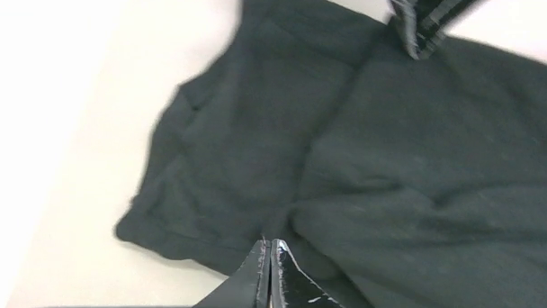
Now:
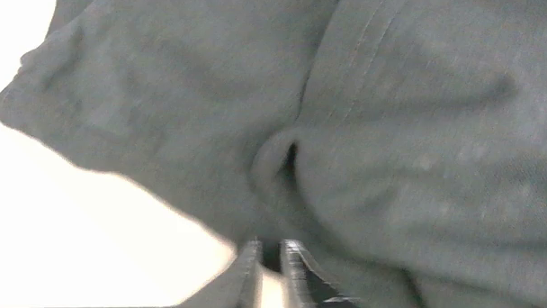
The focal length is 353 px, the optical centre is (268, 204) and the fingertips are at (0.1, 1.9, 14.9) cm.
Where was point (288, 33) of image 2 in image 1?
[283, 170]
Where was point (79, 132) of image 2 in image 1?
[168, 238]
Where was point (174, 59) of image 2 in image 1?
[220, 191]
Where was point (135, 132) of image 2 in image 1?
[201, 234]
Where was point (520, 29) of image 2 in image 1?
[397, 156]
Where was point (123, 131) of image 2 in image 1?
[194, 233]
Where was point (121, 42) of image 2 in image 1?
[188, 185]
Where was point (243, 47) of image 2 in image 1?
[258, 180]
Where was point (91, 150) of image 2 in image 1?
[176, 247]
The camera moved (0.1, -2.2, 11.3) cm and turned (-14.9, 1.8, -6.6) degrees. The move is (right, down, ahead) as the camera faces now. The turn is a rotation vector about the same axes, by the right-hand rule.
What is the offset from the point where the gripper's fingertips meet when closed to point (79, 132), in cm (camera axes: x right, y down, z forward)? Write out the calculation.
Same point in image 1: (168, 238)
Lens distortion: small
Without the rotation = (168, 238) rotated by (14.9, -1.8, 6.6) degrees = (157, 133)
Disparity in x = 157 - 79 = 78 px
Pixels from centre = 157 - 268 = -111 px
Depth = (focal length * move right - pixels from centre * move ahead) / disparity = (353 * 0.1 - (-111) * 11.3) / 78 = (35.3 - (-1254.3)) / 78 = 1289.6 / 78 = 16.5 cm
Right of the camera = (x - centre x) * depth / focal length = (79 - 268) * 16.5 / 353 = -8.8 cm
Down from the camera = (y - centre y) * depth / focal length = (132 - 204) * 16.5 / 353 = -3.4 cm
Offset = (right, down, depth) - fingertips = (-8.8, -3.4, 16.5) - (0.1, 1.9, 14.9) = (-8.9, -5.3, 1.6) cm
Is that point where the fingertips would close? no
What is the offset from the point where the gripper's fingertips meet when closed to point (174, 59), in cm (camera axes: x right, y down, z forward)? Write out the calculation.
Same point in image 1: (220, 191)
Lens distortion: small
Without the rotation = (220, 191) rotated by (14.9, -1.8, 6.6) degrees = (213, 89)
Disparity in x = 213 - 174 = 39 px
Pixels from centre = 213 - 268 = -55 px
Depth = (focal length * move right - pixels from centre * move ahead) / disparity = (353 * 0.1 - (-55) * 11.3) / 39 = (35.3 - (-621.5)) / 39 = 656.8 / 39 = 16.8 cm
Right of the camera = (x - centre x) * depth / focal length = (174 - 268) * 16.8 / 353 = -4.5 cm
Down from the camera = (y - centre y) * depth / focal length = (59 - 204) * 16.8 / 353 = -6.9 cm
Offset = (right, down, depth) - fingertips = (-4.5, -6.9, 16.8) - (0.1, 1.9, 14.9) = (-4.6, -8.8, 1.9) cm
Is that point where the fingertips would close? no
